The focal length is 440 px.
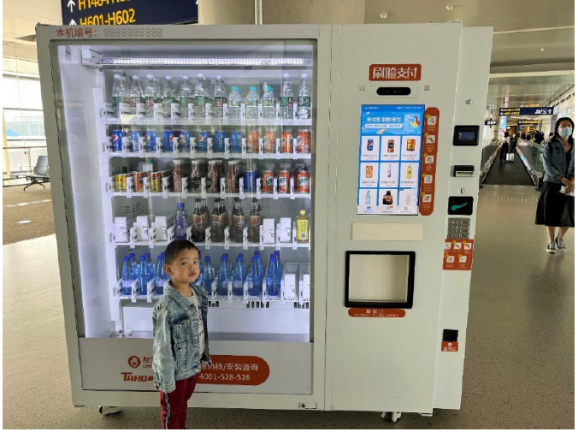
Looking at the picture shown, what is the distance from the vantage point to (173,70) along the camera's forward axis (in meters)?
2.72

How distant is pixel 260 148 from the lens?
2.56 metres

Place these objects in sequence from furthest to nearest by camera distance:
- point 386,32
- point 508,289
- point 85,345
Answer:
point 508,289 → point 85,345 → point 386,32

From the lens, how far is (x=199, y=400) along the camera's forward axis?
2471 mm

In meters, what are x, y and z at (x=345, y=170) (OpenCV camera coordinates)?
(0.28, -0.23, 2.18)

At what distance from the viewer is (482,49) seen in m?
2.08

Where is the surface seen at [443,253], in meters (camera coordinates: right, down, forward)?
(0.80, 0.19, 2.26)

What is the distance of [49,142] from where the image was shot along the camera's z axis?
2180mm

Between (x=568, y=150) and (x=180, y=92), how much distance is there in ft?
16.4

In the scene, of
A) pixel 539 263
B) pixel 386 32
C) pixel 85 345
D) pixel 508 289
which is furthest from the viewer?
pixel 539 263

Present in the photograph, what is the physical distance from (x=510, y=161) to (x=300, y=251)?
24359 millimetres

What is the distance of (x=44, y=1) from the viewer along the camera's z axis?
7.46 metres

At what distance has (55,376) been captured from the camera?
302cm

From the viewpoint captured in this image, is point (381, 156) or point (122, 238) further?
point (122, 238)

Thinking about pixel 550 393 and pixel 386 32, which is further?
pixel 550 393

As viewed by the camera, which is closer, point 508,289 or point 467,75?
point 467,75

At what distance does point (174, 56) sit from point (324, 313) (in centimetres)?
164

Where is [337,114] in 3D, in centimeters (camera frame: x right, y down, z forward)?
(23, -49, 212)

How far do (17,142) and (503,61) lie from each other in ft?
51.7

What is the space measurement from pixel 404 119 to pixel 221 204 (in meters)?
1.28

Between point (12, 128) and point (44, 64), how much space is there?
15.1 m

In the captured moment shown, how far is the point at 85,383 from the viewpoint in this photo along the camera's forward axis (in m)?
2.49

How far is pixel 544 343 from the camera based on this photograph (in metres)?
3.46
